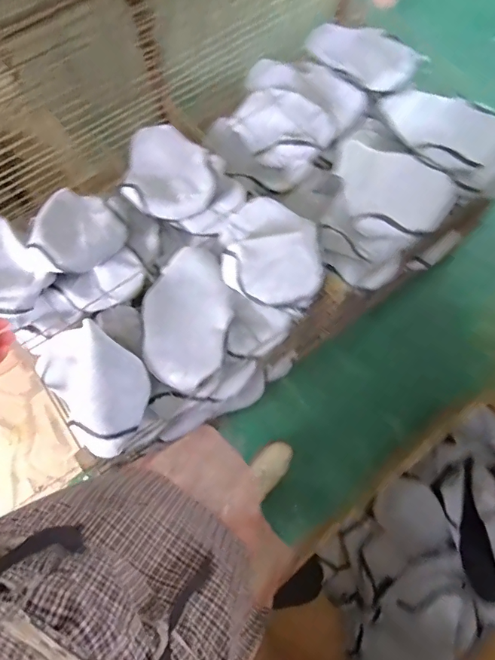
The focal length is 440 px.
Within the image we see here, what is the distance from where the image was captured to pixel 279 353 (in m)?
1.08

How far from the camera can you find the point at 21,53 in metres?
0.82

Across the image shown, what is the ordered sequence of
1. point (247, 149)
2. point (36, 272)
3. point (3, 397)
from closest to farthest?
point (36, 272)
point (247, 149)
point (3, 397)

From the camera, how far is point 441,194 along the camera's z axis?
0.88 meters

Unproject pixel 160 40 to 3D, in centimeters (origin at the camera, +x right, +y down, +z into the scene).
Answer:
(-18.4, -61.6, 92.2)

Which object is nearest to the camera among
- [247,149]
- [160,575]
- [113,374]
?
[160,575]

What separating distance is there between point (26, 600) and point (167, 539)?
0.29m

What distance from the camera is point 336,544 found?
1.09 m

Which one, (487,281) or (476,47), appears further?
(476,47)

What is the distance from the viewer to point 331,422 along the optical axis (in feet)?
4.17

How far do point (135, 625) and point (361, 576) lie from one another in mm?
774

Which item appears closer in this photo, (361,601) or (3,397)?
(361,601)

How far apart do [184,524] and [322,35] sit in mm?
1207

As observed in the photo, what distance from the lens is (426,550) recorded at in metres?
1.04

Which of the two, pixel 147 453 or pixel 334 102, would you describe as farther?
pixel 334 102

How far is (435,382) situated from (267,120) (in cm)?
81.8

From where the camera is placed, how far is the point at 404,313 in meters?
1.29

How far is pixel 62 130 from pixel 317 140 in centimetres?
58.6

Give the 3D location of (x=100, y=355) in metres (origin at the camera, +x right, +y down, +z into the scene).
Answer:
(-0.267, 0.046, 0.788)

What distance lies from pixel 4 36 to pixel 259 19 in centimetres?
56.7

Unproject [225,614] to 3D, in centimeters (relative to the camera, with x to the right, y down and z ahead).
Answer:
(-3.0, 39.1, 59.8)

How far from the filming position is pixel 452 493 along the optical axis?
1.05 m

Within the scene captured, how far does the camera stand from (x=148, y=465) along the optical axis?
86.4 centimetres
